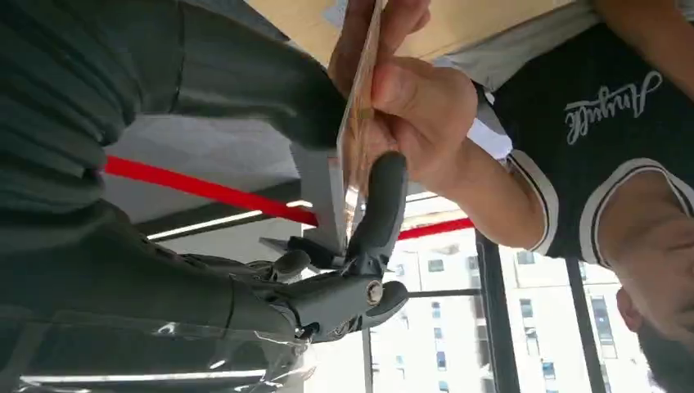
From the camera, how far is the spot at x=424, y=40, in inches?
21.6 inches
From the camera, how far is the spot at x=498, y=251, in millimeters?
3182 millimeters
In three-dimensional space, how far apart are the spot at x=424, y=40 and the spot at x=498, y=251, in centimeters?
300.0 centimeters
